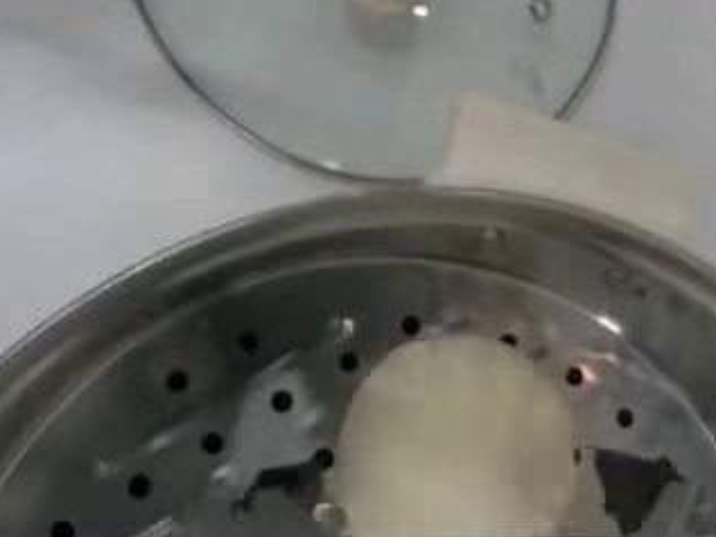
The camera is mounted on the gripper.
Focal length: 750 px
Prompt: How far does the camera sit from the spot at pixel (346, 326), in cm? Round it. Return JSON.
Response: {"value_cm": 26}

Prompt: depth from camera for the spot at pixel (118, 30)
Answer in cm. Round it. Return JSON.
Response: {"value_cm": 41}

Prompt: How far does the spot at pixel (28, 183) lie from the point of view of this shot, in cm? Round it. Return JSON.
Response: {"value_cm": 39}

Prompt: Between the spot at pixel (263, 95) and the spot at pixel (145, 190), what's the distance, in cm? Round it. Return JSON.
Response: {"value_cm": 8}

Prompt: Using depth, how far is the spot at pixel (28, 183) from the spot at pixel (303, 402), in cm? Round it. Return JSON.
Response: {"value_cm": 22}

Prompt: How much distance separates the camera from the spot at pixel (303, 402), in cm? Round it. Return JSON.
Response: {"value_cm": 26}

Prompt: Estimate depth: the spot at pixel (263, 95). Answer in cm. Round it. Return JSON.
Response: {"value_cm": 40}

